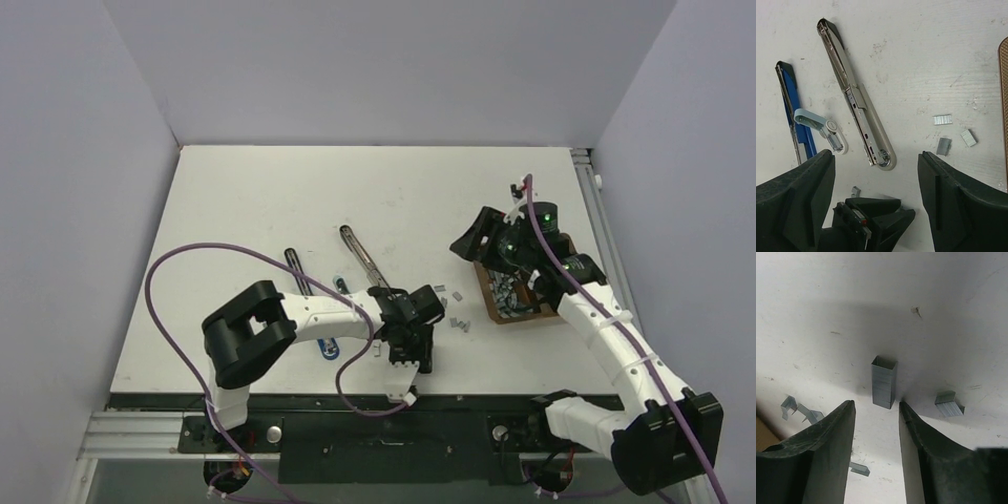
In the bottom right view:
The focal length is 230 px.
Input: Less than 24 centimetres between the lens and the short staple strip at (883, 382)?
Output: yes
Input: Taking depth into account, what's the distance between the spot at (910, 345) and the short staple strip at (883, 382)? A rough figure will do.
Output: roughly 3 centimetres
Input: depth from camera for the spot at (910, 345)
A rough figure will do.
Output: roughly 11 centimetres
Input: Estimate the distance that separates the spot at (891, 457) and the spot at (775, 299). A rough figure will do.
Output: roughly 16 centimetres
